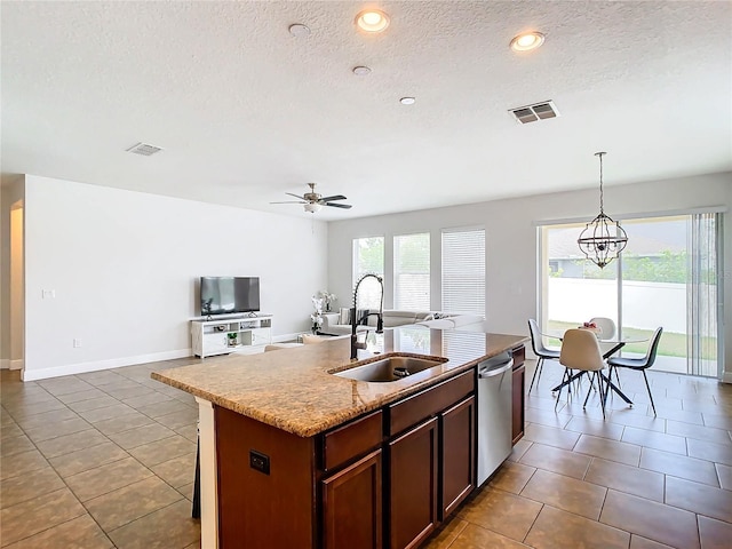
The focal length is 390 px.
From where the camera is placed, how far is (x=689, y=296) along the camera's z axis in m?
5.30

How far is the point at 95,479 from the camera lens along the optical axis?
272 cm

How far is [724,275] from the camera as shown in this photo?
5.10 metres

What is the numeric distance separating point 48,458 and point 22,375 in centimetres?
305

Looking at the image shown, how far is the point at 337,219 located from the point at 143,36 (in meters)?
7.00

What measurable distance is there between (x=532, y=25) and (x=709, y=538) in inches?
113

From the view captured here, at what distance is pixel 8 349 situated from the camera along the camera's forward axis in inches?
237

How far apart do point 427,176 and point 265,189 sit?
2476 millimetres

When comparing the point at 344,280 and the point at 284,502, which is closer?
the point at 284,502

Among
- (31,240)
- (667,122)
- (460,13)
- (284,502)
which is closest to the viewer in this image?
(284,502)

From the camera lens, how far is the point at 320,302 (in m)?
9.13

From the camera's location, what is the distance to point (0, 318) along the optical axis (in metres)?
5.93

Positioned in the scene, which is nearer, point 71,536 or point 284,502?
point 284,502

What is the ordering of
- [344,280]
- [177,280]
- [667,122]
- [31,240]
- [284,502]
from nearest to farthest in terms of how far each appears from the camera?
[284,502], [667,122], [31,240], [177,280], [344,280]

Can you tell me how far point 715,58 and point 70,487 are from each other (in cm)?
496

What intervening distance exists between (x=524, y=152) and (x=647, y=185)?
2.70 meters

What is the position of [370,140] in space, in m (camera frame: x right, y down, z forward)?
(0.04, -1.31, 3.82)

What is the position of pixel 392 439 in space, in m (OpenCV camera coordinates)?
(0.12, 0.72, 1.71)

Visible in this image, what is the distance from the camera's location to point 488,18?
6.59ft

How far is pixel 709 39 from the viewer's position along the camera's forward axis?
86.6 inches

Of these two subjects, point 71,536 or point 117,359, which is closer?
point 71,536

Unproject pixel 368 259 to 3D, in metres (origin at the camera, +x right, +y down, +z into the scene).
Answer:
(0.06, -0.35, 8.90)

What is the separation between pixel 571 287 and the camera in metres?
6.38
